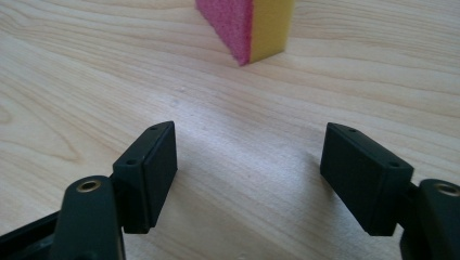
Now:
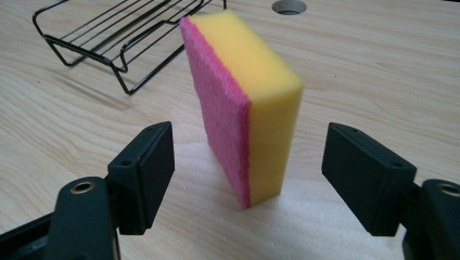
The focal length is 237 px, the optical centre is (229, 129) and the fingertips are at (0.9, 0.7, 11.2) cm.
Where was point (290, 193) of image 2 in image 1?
[296, 51]
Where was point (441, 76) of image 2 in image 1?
out of view
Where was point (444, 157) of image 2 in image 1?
out of view
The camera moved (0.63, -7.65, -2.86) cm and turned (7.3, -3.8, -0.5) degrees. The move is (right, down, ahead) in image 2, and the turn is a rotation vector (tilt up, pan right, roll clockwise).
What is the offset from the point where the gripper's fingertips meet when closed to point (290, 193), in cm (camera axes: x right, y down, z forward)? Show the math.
In image 1: (296, 51)
Lens distortion: small
Corrected for the turn = (296, 51) rotated by (-7.3, 3.8, 0.5) degrees = (311, 83)
Disparity in y = 83 − 193 = -110 px
Pixels from centre = 83 − 129 = -46 px
Depth = (focal length × move down − pixels from centre × move ahead) / disparity = (237 × (-7.65) − (-46) × (-2.86)) / (-110) = (-1813.05 − 131.56) / (-110) = -1944.61 / (-110) = 17.7 cm
Right of the camera = (x − centre x) × depth / focal length = (290 − 229) × 17.7 / 237 = 4.6 cm
Down from the camera = (y − centre y) × depth / focal length = (193 − 129) × 17.7 / 237 = 4.8 cm
Offset = (right, down, depth) − fingertips = (4.6, 4.8, 17.7) − (0.9, 0.7, 11.2) = (3.7, 4.1, 6.5) cm
Would the fingertips close on that exact spot? no
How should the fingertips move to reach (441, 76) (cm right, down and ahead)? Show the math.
In image 1: out of view, so can't triangulate
Estimated depth ≈ 23.5 cm
Right of the camera ≈ 21.2 cm
Down from the camera ≈ -5.4 cm
Offset = (right, down, depth) − fingertips = (21.2, -5.4, 23.5) − (0.9, 0.7, 11.2) = (20.3, -6.1, 12.3) cm
Would the fingertips close on that exact spot? no
